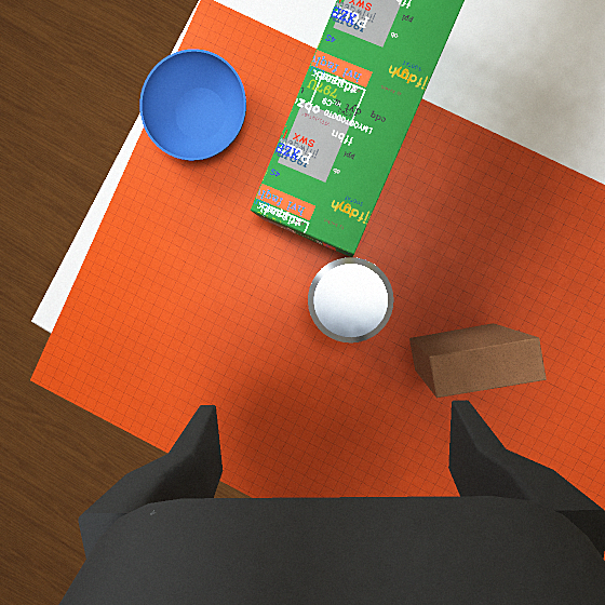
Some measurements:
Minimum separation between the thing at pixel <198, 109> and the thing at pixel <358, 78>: 1.7 inches
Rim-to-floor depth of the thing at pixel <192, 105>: 0.9 inches
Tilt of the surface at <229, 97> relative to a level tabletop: 31°
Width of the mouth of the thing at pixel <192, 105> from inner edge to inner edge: 3.5 inches
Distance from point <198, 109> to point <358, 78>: 6.0 inches
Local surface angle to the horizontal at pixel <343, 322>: 0°
